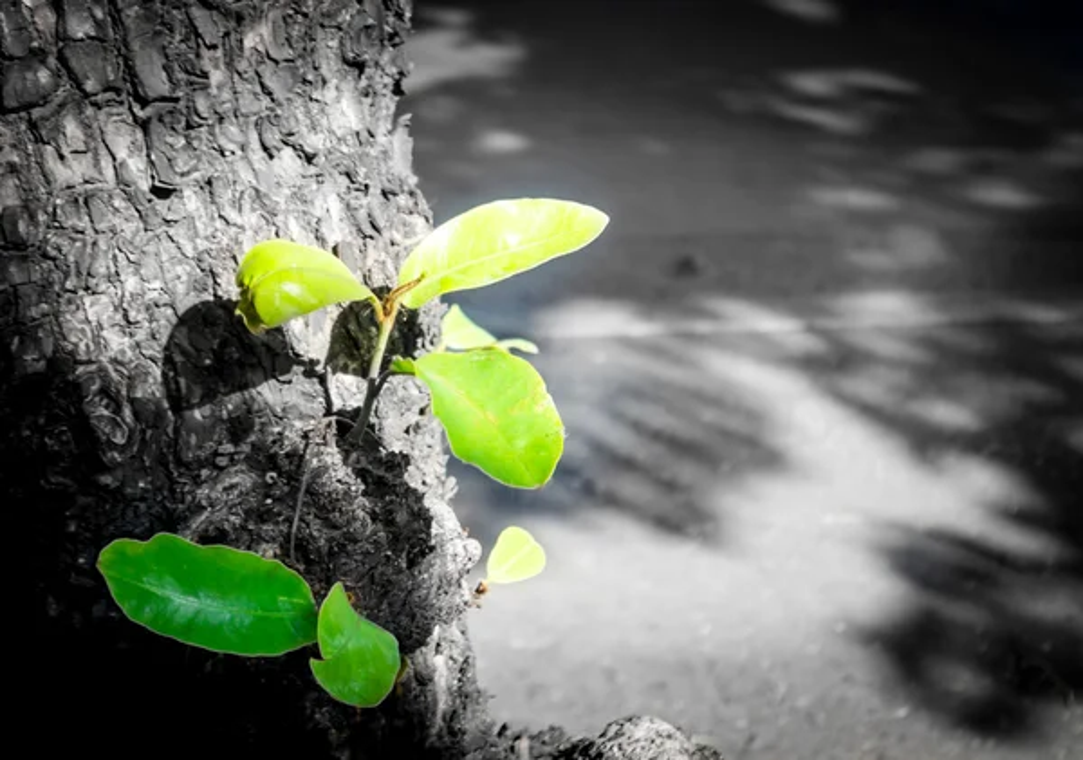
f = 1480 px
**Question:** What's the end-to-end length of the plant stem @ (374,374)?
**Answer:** It measures roughly 2.5 inches.

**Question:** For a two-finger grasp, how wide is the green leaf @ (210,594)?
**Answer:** Around 1.5 inches across.

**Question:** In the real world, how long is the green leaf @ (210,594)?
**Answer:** I make the green leaf @ (210,594) about 3.4 inches.

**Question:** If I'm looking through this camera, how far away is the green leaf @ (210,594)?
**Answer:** About 22.5 inches from the camera.

